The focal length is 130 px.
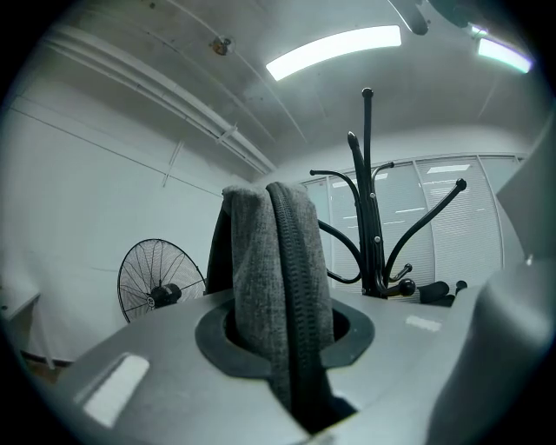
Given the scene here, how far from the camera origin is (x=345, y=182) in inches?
57.16

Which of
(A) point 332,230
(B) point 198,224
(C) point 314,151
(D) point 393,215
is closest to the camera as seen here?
(A) point 332,230

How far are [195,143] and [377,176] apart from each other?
2.298m

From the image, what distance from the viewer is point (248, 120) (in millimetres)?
1704

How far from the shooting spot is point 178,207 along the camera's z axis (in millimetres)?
1223

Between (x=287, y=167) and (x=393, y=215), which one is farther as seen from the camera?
(x=287, y=167)

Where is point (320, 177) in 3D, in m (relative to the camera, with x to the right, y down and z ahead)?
(0.528, -0.541, 1.611)

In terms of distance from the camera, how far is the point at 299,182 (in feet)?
5.771

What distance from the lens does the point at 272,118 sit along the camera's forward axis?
6.175ft

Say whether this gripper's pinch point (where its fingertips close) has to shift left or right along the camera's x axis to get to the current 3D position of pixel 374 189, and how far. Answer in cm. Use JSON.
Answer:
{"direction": "right", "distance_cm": 21.1}

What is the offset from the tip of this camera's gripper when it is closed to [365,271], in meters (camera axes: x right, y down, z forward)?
(0.152, 0.044, 0.099)

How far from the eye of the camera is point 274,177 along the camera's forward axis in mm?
2022

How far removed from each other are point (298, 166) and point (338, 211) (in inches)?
35.57

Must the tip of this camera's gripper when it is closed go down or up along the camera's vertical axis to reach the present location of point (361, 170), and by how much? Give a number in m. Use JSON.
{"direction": "up", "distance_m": 0.163}

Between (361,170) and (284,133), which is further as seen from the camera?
(284,133)

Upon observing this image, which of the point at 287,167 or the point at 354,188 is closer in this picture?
the point at 354,188

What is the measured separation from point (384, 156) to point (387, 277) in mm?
1730

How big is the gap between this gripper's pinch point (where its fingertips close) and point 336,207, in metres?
1.497

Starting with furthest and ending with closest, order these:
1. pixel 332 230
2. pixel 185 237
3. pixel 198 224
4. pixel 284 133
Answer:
pixel 284 133 > pixel 198 224 > pixel 185 237 > pixel 332 230

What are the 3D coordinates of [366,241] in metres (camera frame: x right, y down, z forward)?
(0.172, 0.043, 0.230)

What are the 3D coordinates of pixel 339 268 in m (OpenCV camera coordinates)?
(0.635, 0.517, 1.269)

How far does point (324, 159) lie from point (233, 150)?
123.1 centimetres

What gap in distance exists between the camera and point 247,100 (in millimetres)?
1481

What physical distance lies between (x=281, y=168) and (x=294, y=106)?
0.978 metres

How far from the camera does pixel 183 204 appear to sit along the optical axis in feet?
4.189

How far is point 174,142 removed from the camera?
3.823 ft

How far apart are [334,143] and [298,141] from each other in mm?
602
